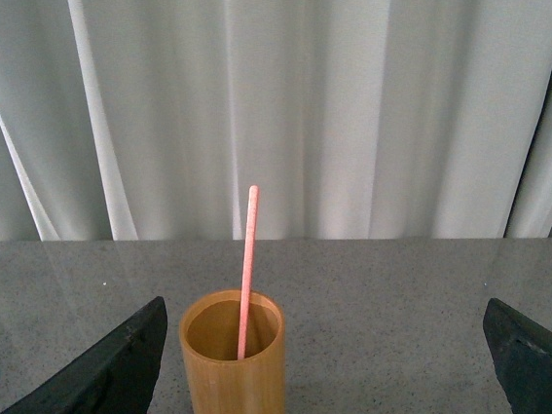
Measured in 3D, the distance from the spot at pixel 76,403 to the spot at pixel 462,262 is 61.6 cm.
The distance from the camera to the spot at pixel 462,262 is 58.6 cm.
Out of the spot at pixel 322,32 and the spot at pixel 76,403, the one further from the camera is the spot at pixel 322,32.
The spot at pixel 538,87 is at a depth of 53.5 cm.
The depth of the spot at pixel 117,173 is 58.4 cm.
From the viewpoint of this photo, the spot at pixel 464,70 is 53.3 cm away.
The spot at pixel 56,53 sits 54.0 cm from the camera.
The spot at pixel 322,32 lies at a distance from the spot at pixel 117,173 of about 35.5 cm.
